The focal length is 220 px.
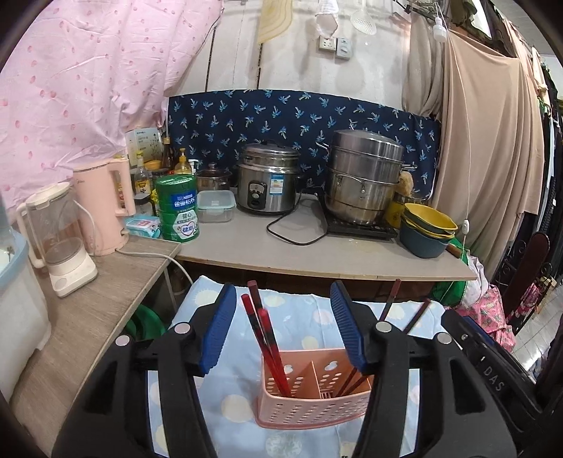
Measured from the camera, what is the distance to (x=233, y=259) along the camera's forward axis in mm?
564

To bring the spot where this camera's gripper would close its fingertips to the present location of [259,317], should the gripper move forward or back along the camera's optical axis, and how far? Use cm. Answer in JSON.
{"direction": "forward", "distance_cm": 4.5}

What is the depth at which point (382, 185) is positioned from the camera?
664 mm

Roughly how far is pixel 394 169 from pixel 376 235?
251mm

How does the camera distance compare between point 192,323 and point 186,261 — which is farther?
point 186,261

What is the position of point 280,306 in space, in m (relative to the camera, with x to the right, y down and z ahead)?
(-0.004, 0.169, 0.451)

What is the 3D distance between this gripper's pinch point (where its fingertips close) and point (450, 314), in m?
0.15

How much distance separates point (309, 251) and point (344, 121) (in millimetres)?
660

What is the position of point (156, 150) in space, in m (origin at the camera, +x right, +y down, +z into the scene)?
(-0.626, -0.391, 0.900)

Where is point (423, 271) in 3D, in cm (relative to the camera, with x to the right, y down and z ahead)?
(46.6, 14.1, 59.4)

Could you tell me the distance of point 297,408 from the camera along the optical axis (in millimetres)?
171

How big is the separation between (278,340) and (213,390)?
15.8 centimetres

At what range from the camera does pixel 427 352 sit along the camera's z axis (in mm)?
61

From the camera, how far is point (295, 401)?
0.16m

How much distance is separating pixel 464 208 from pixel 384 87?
79.8 centimetres

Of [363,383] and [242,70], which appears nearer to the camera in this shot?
[363,383]

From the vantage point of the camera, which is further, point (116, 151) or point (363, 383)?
point (116, 151)

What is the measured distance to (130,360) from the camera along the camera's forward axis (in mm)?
54

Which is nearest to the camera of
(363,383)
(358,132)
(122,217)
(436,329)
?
(363,383)

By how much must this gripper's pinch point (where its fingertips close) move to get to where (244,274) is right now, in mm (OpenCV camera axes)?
(-105, 92, 451)

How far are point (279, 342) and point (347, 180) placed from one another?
1.766ft

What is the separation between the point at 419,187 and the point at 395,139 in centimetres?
27.3

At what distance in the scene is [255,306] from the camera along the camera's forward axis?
0.572 ft

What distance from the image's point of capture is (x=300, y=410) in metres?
0.18

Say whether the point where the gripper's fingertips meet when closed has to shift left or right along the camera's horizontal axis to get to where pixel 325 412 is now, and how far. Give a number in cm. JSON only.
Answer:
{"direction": "right", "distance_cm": 5.1}

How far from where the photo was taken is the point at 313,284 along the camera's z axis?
60.4 centimetres

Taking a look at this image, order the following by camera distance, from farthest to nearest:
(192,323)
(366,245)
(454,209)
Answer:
(454,209) → (366,245) → (192,323)
